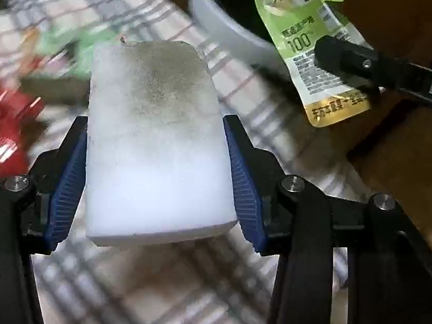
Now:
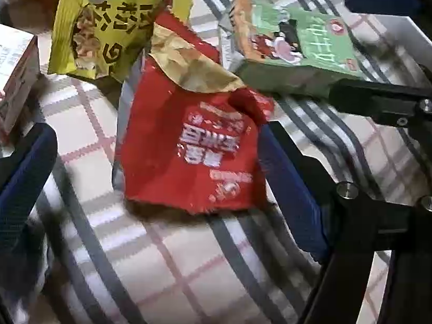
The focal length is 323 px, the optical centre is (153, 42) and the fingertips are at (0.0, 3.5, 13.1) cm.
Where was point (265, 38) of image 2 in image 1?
[42, 58]
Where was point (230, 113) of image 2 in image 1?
out of view
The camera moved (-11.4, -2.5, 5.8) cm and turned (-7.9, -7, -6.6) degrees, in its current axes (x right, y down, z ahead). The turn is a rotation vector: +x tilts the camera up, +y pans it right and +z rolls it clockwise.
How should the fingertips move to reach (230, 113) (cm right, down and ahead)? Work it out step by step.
Match in image 1: out of view, so can't triangulate
Depth ≈ 12.8 cm
Right of the camera ≈ 3.2 cm
Down from the camera ≈ 3.0 cm
From the fingertips = (right, down, depth) - fingertips = (3.2, 3.0, 12.8) - (0.0, 3.5, 13.1) = (3.2, -0.5, -0.3) cm
Would closing now pinch that exact spot? maybe
